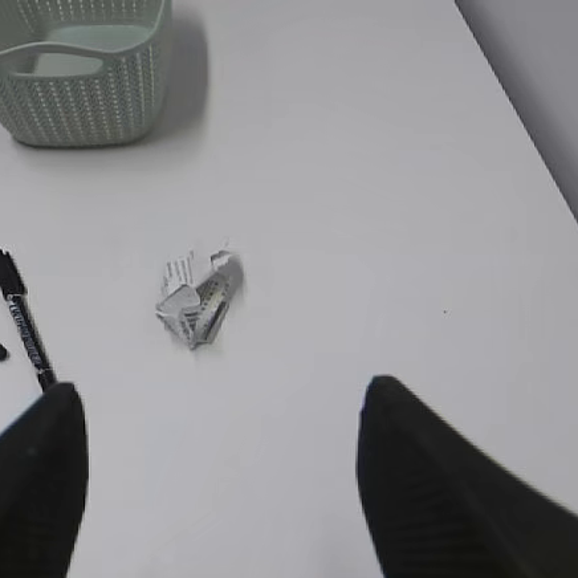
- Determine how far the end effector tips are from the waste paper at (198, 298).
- The fingertips are 27.8 cm from the waste paper at (198, 298).
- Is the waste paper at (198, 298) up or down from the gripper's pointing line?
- For pointing at the waste paper at (198, 298), the required vertical shift in the gripper frame is down.
